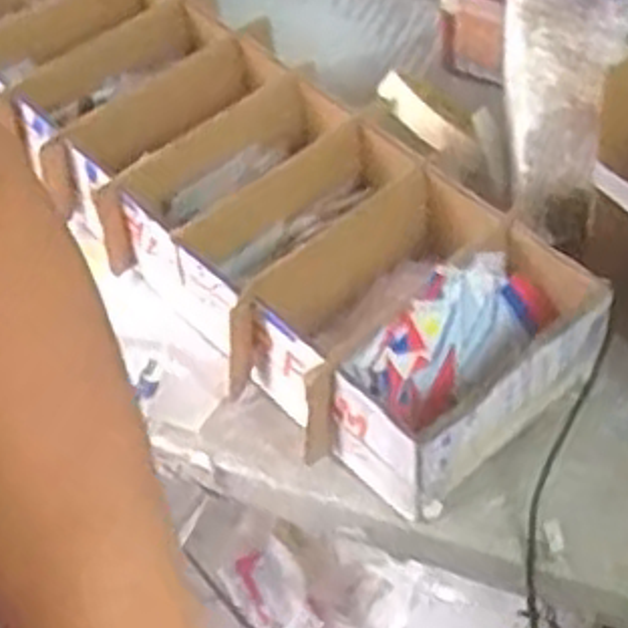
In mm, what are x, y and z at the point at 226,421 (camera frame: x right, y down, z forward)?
(-51, 64, 686)

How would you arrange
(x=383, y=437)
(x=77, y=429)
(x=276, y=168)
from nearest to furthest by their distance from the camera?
(x=77, y=429) → (x=383, y=437) → (x=276, y=168)

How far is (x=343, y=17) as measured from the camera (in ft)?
3.171

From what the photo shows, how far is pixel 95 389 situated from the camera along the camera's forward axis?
1.301ft

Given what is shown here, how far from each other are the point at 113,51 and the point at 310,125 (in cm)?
22.9

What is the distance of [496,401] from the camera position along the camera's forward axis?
605 millimetres

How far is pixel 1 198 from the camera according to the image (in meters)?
0.390

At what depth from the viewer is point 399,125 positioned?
77.9 cm

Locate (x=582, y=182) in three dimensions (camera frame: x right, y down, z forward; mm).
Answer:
(171, -84, 710)

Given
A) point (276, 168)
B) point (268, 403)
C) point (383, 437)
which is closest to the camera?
point (383, 437)

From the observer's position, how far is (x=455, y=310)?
65.9 centimetres

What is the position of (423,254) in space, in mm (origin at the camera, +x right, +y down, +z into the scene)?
(72, -39, 740)

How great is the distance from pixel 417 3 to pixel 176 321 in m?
0.407

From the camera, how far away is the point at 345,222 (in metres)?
0.771

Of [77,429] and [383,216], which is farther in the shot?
[383,216]

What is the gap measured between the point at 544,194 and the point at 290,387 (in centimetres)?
21.6

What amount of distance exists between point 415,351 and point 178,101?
335 millimetres

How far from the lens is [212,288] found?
69.1cm

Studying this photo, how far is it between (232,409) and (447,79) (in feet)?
1.203

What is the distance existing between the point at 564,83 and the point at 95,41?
413 millimetres

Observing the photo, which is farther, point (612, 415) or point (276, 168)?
point (276, 168)

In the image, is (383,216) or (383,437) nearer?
(383,437)

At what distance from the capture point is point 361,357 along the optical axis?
63.3 centimetres
